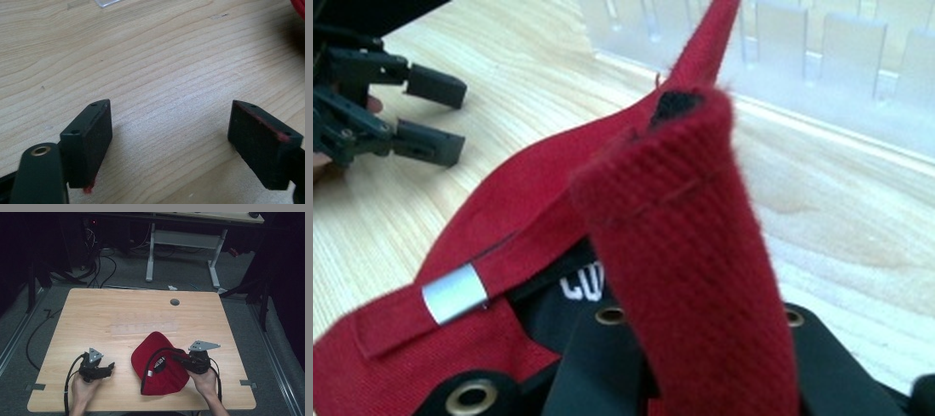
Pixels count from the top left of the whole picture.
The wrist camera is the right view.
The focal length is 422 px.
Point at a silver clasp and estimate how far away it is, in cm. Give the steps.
Location: (454, 292)
Opposite edges: (427, 310), (479, 281)
Apparent size = sqrt((479 - 427)^2 + (310 - 281)^2) = 60 px
Physical size ≈ 2.7 cm
Depth = focal length * physical size / apparent size = 422 * 2.7 / 60 = 19.0 cm
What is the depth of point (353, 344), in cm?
18.2
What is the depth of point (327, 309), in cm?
23.6
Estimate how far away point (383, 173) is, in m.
0.305
